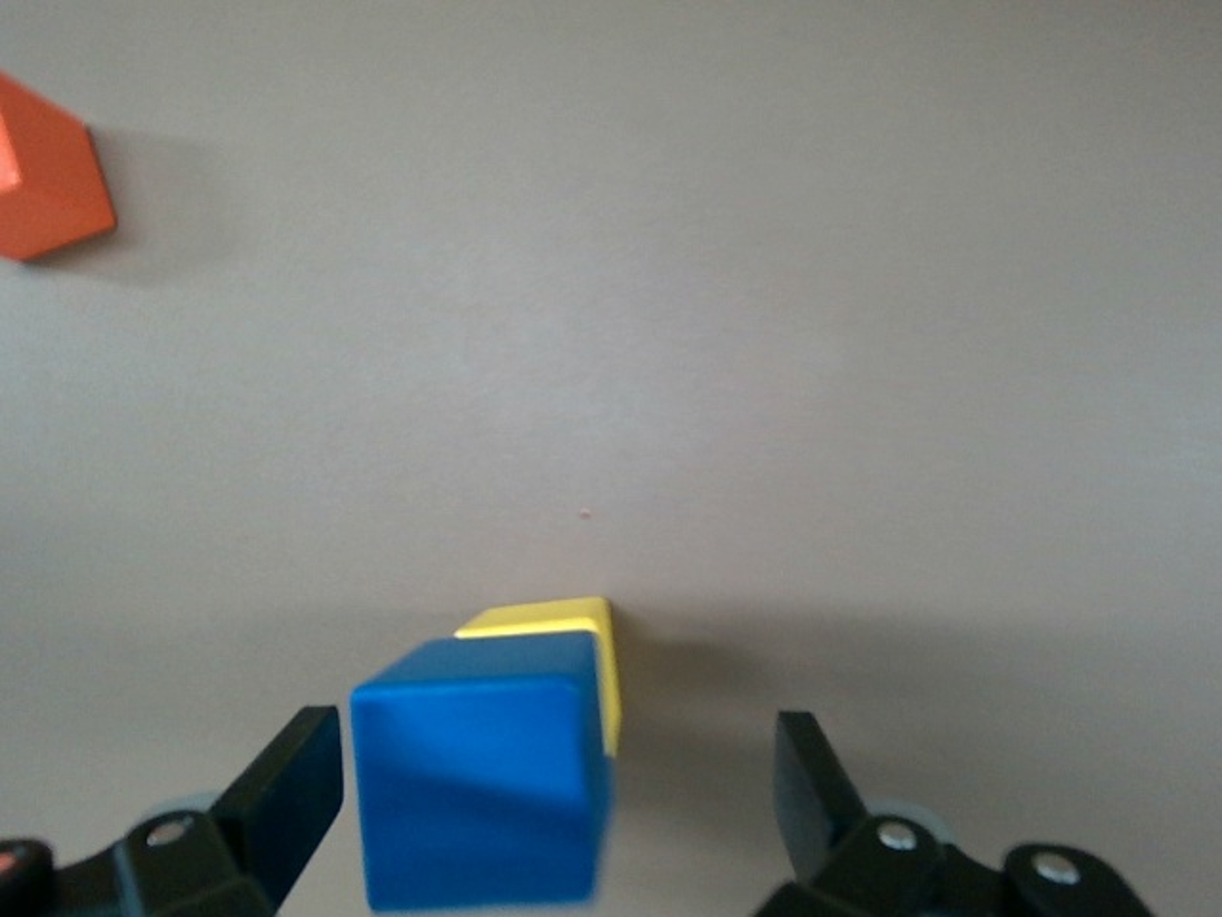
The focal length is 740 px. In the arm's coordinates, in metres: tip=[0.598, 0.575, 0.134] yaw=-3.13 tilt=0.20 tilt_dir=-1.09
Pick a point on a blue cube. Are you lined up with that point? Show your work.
Blue cube: at (482, 795)
Going straight down, the gripper lands at: (567, 730)
Error right in the image ≈ -0.016 m
Error up in the image ≈ -0.010 m
Image right, in the arm's axes = (cos(yaw), sin(yaw)) = (cos(-3.13), sin(-3.13)) = (-1.000, -0.012)
Image up, in the arm's axes = (-sin(yaw), cos(yaw)) = (0.012, -1.000)
Move = error right × image right + error up × image up = -0.016 × (-1.000, -0.012) + (-0.010) × (0.012, -1.000) = (0.016, 0.010) m
Goal = tip + move = (0.598, 0.575) + (0.016, 0.010) = (0.614, 0.585) m
Length of the move = √(0.016² + 0.010²) = 0.019 m
Lined up (within 0.02 m)? 0.019 < 0.02, so yes
